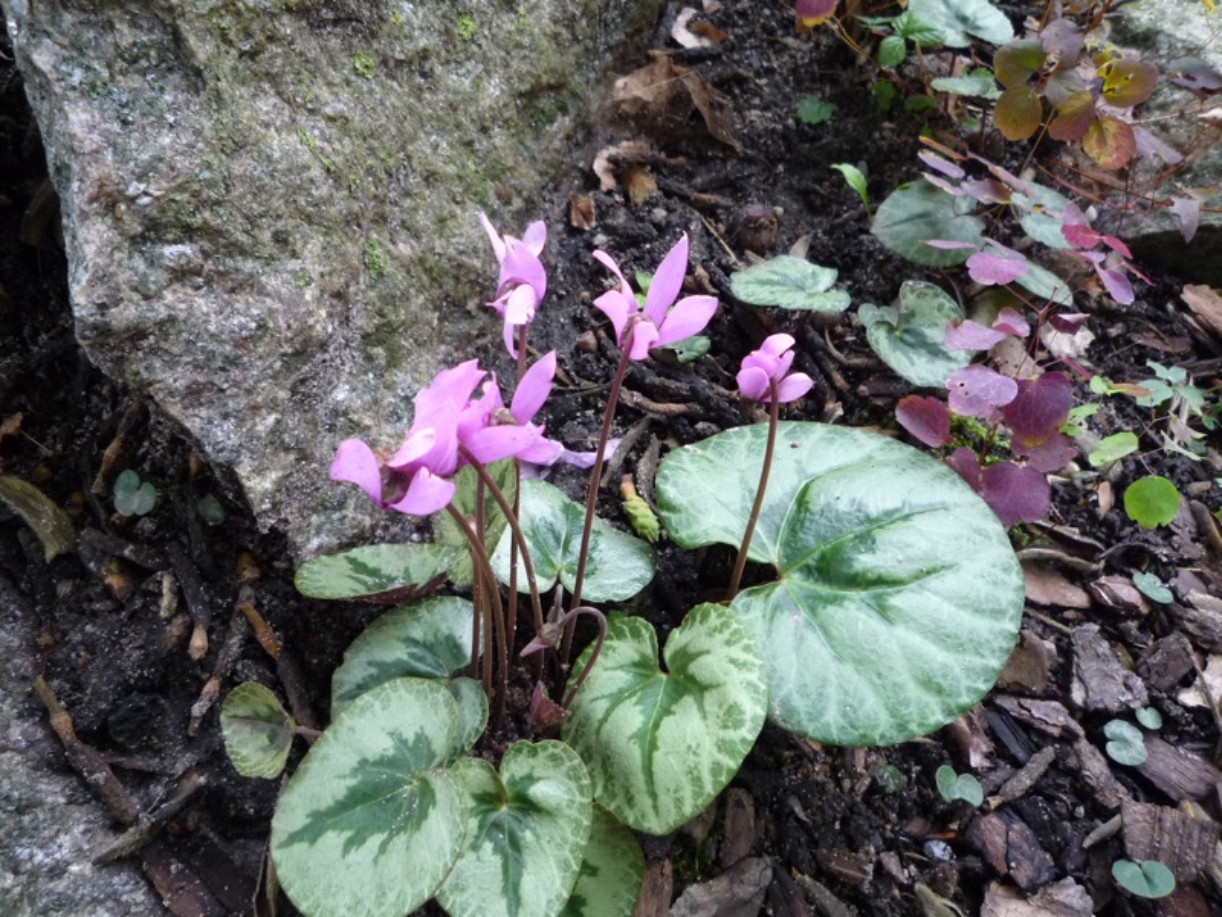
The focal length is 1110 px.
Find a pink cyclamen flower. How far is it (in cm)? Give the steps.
Position in the image: (518, 277)
Opposite edges: (517, 358), (527, 226)
Size in pixels = √((527 - 517)² + (358 - 226)²) = 132 px
True size ≈ 2.8 cm
Distance = focal length · true size / size in pixels = 1110 · 2.8 / 132 = 23.5 cm
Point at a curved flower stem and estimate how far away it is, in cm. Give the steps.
Position in the image: (598, 482)
Opposite edges: (564, 659), (628, 329)
Size in pixels = √((628 - 564)² + (659 - 329)²) = 336 px
True size ≈ 7.5 cm
Distance = focal length · true size / size in pixels = 1110 · 7.5 / 336 = 24.8 cm
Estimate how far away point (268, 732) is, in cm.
24.9
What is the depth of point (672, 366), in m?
0.374
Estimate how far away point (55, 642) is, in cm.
27.6
